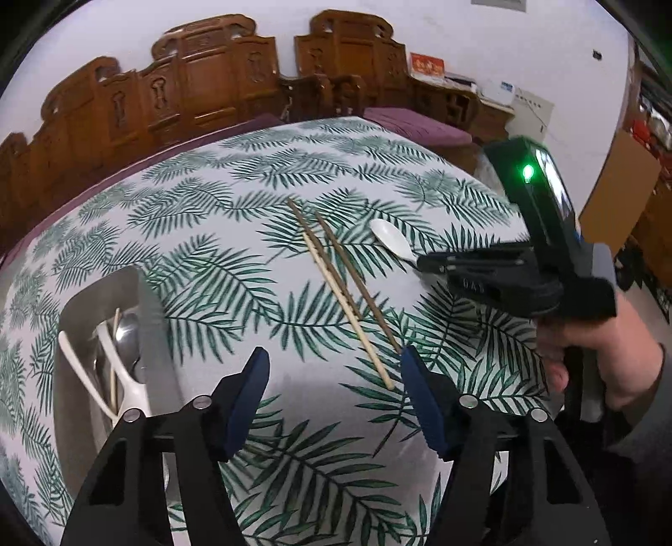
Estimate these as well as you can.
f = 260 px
[request] Could you estimate how far the spot at pixel x=440, y=296 is from the camera? Tell me briefly.
[reply] The camera is separated from the spot at pixel x=440, y=296 by 24.4 centimeters.
[request] Could you estimate how far the spot at pixel x=504, y=95 is from the camera? Tell me briefly.
[reply] The camera is separated from the spot at pixel x=504, y=95 by 106.0 centimeters.
[request] Could you estimate how far the spot at pixel x=357, y=193 is from the camera? Tell me briefly.
[reply] The camera is separated from the spot at pixel x=357, y=193 by 36.0 centimeters.
[request] Could you estimate how far the spot at pixel x=298, y=326 is from the camera? Tell me briefly.
[reply] The camera is separated from the spot at pixel x=298, y=326 by 22.0 centimeters.
